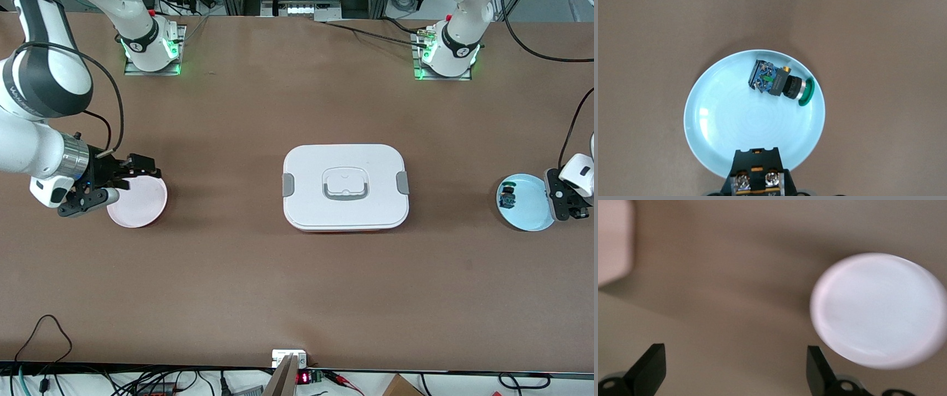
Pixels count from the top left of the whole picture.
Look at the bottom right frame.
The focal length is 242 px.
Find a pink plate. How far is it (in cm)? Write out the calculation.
Location: (880, 310)
Edge pixels: (862, 365), (899, 258)
Apparent size = √((899 - 862)² + (365 - 258)²) = 113 px
Physical size ≈ 18.3 cm
Depth = focal length · physical size / apparent size = 242 · 18.3 / 113 = 39.2 cm
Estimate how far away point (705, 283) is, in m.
0.47
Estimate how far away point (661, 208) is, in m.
0.47
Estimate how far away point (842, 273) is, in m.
0.39
